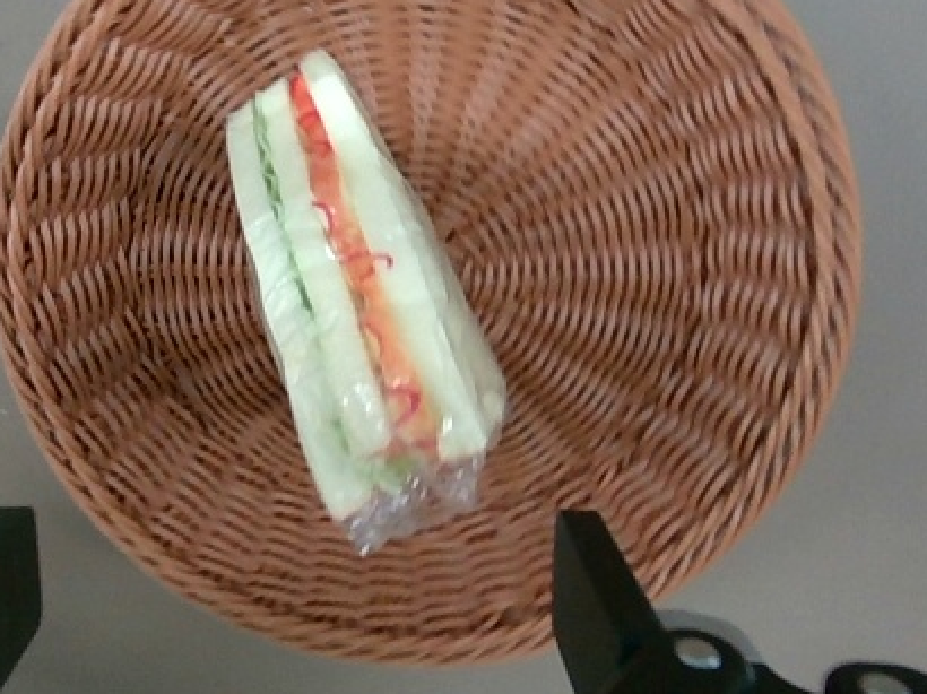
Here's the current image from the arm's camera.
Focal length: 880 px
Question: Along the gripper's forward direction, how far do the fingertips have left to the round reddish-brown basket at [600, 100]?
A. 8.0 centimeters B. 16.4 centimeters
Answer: B

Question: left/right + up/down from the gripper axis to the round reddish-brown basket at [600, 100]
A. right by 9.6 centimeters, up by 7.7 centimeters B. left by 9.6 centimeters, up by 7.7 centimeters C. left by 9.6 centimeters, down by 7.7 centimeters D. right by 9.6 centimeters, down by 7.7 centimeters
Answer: A

